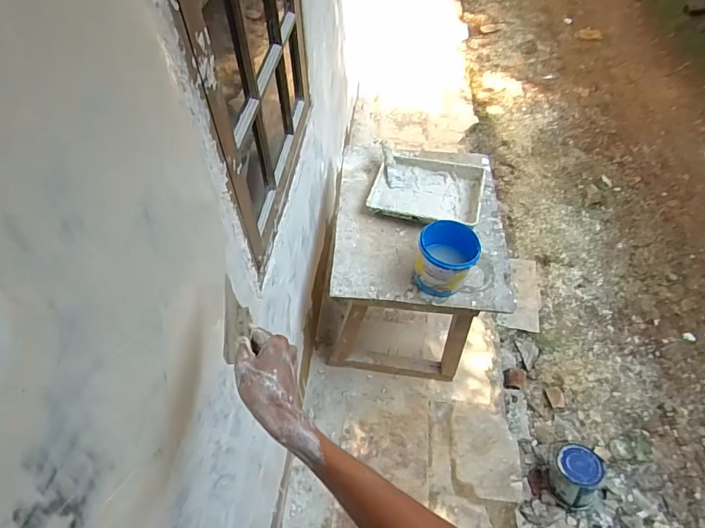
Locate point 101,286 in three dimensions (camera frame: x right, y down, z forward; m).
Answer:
(-0.226, 0.020, 0.392)

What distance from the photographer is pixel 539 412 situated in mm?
1717

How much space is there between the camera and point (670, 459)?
5.407 feet

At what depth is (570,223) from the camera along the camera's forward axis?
7.761 feet

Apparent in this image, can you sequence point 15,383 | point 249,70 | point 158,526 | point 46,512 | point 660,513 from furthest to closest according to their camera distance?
point 660,513 → point 249,70 → point 158,526 → point 46,512 → point 15,383

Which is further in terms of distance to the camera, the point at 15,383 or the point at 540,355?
the point at 540,355

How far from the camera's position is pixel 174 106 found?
1.610ft

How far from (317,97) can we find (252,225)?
696mm

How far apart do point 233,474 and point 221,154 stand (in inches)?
23.46

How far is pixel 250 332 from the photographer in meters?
0.50

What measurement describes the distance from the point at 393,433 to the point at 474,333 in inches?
21.39

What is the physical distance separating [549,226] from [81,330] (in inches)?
93.39

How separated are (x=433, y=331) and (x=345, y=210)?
0.65 metres

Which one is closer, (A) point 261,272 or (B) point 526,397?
(A) point 261,272

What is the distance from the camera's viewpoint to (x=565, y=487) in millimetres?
1458

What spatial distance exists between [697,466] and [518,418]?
2.315 ft

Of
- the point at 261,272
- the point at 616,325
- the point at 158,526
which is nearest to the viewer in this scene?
the point at 158,526

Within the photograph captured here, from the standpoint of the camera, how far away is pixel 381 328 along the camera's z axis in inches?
69.17

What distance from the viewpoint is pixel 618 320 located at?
201.2cm

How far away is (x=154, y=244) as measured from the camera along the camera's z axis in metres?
0.47

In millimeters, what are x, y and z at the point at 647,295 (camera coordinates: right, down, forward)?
(1469, 159, 2102)

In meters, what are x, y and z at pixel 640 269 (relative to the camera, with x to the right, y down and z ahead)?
(1.477, 0.029, 2.170)

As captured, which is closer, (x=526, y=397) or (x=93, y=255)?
(x=93, y=255)
